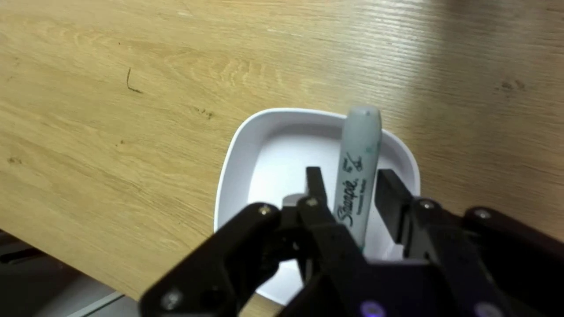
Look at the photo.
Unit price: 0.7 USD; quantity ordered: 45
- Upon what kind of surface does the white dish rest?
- The white dish rests on a wood-grain surface.
- depth from camera for the marker at (359, 145)
- Approx. 16.2 cm
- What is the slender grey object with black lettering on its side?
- It is a Sharpie marker.
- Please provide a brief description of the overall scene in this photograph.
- The photograph looks down at a light wood-grain surface on which a white dish rests. A black gripper extends from the bottom of the view, with a grey Sharpie marker between its fingers above the dish.
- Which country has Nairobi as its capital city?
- Kenya
- Can you tell how far the point at (418, 145) is from the camera?
- Approx. 30.8 cm
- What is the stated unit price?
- The stated unit price is 0.7 USD.
